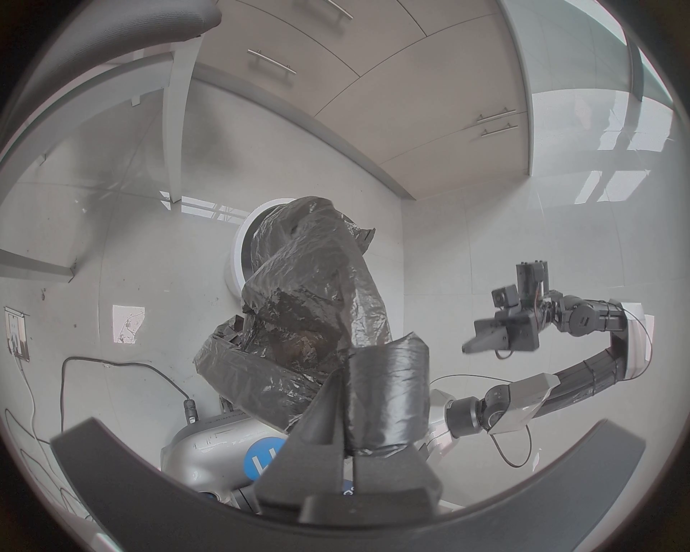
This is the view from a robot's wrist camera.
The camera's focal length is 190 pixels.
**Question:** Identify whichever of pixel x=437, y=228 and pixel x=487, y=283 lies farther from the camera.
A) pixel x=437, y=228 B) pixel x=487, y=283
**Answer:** A) pixel x=437, y=228

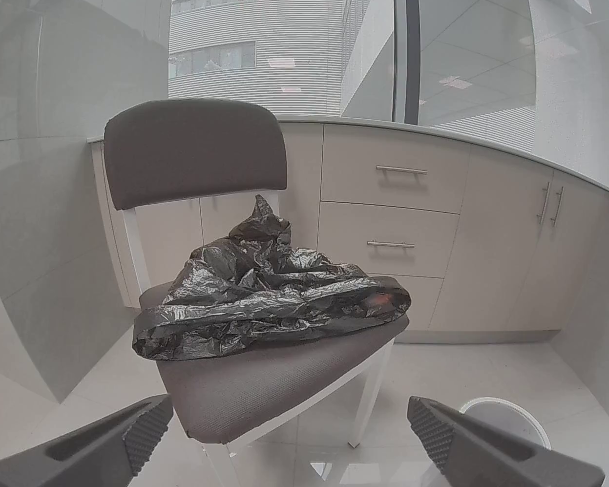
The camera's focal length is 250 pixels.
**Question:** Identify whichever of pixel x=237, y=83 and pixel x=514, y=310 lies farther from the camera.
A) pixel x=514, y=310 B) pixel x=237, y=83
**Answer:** B) pixel x=237, y=83

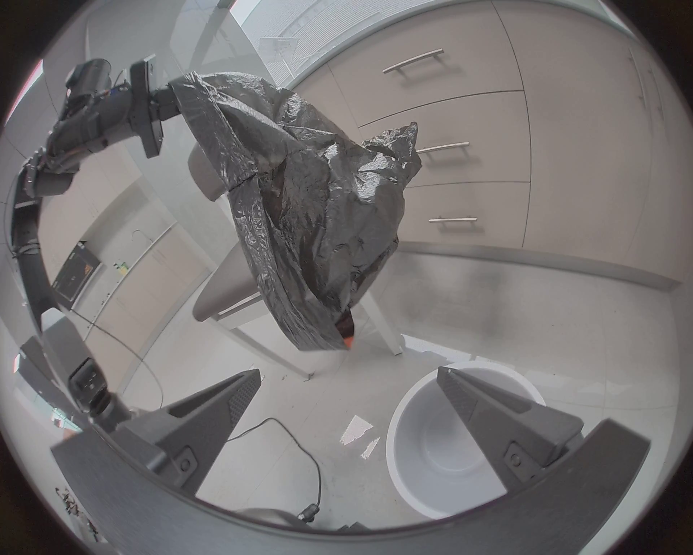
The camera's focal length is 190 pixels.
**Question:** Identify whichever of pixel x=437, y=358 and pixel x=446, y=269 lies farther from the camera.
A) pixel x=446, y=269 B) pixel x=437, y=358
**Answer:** A) pixel x=446, y=269

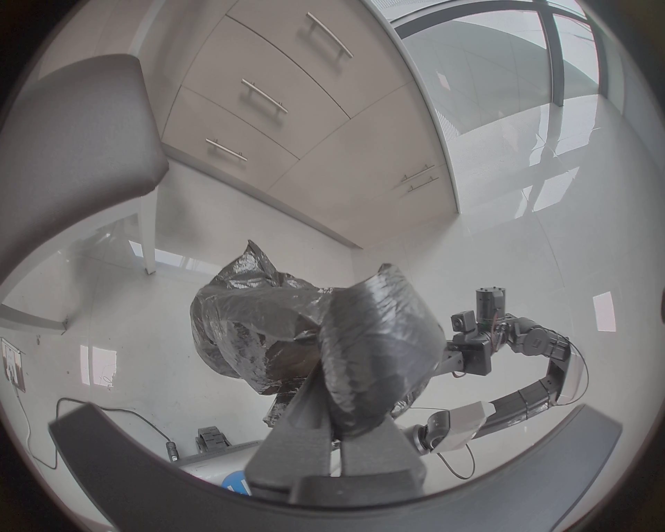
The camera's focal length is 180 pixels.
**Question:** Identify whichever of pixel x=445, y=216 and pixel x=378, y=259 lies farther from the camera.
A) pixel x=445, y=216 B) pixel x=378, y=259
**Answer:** B) pixel x=378, y=259

